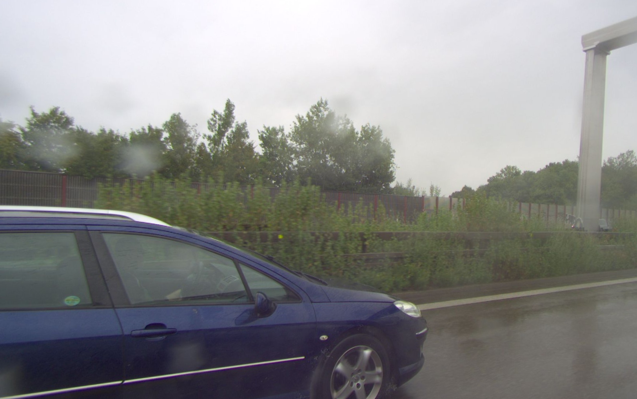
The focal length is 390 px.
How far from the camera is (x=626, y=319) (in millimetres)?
12565

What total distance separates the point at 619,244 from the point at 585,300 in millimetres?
2867

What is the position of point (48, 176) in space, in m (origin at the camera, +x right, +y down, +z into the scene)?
(-15.79, -1.29, 22.90)

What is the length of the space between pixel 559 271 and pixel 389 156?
28.4 metres

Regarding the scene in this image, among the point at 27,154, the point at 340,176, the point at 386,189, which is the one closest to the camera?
the point at 27,154

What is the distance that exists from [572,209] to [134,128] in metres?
25.8

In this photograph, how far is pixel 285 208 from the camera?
731cm

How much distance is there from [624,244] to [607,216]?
5498 mm

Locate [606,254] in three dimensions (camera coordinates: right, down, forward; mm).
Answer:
(8862, 1612, 11678)

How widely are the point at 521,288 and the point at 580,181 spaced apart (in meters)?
8.88

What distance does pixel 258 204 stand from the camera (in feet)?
23.1

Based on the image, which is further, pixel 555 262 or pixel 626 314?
pixel 626 314

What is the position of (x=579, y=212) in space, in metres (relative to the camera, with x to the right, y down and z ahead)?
(9.88, 0.47, 14.43)

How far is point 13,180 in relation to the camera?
72.4 feet

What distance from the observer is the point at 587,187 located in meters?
14.5

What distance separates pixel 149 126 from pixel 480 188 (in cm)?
2307

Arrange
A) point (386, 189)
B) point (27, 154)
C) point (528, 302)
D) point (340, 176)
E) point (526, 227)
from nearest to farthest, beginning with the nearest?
1. point (528, 302)
2. point (526, 227)
3. point (27, 154)
4. point (340, 176)
5. point (386, 189)

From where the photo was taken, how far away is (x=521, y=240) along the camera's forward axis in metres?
11.1

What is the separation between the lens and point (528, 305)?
377 inches

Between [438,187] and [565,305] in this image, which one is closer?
[565,305]

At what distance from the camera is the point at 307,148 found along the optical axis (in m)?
36.2

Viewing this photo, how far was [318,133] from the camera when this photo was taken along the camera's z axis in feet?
107

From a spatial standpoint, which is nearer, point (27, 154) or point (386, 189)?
point (27, 154)
